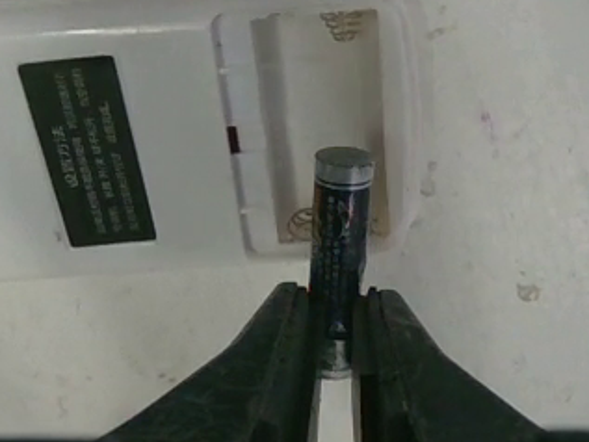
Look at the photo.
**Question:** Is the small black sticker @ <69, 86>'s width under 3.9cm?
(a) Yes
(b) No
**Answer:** a

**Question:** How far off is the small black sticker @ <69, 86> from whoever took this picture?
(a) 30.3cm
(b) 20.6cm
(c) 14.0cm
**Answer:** c

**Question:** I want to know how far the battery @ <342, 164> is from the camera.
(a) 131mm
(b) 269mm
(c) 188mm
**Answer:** a

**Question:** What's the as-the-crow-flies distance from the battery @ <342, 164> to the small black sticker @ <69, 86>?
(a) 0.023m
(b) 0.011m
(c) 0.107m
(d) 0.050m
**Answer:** d

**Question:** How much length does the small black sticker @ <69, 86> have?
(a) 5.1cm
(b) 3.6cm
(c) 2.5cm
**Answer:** b

